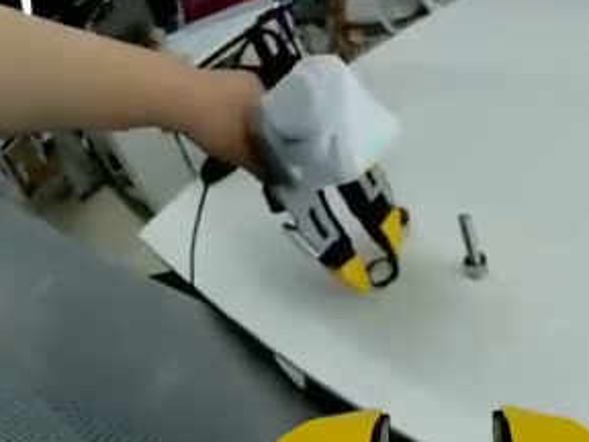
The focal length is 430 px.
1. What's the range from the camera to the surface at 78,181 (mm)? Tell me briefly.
Relative to the camera, the surface at 78,181 sits at a depth of 4102 mm.
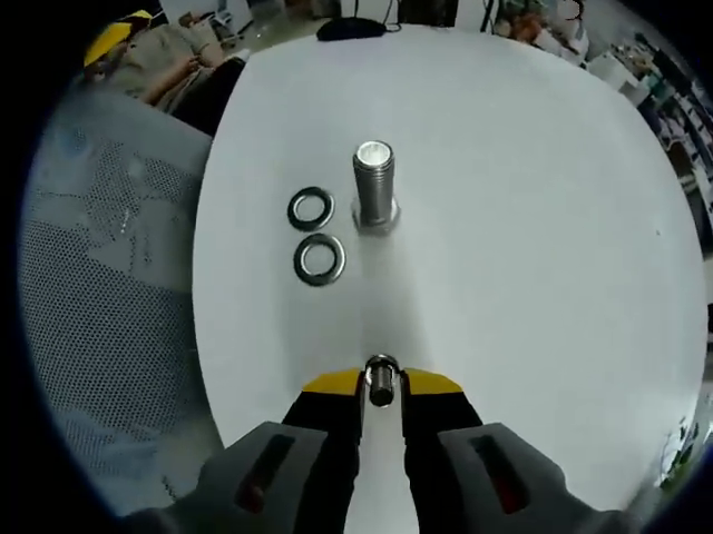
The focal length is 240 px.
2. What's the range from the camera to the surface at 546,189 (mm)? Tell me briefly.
Relative to the camera, the surface at 546,189 sits at a depth of 169 mm.
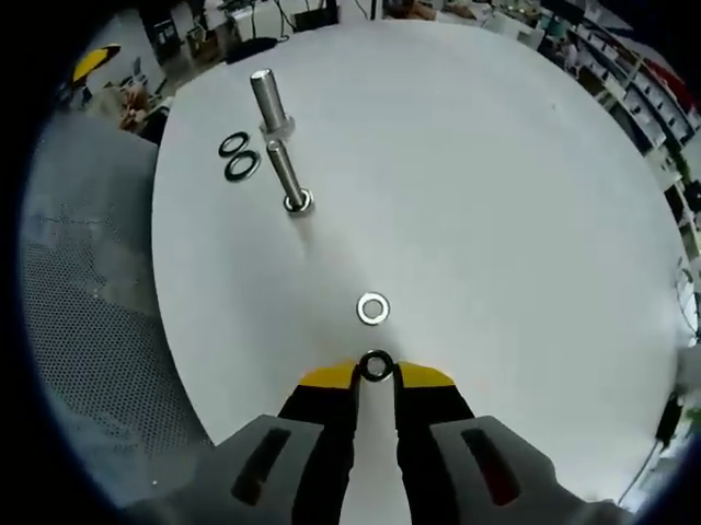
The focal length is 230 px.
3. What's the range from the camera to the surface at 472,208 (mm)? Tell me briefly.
Relative to the camera, the surface at 472,208 sits at a depth of 164 mm.
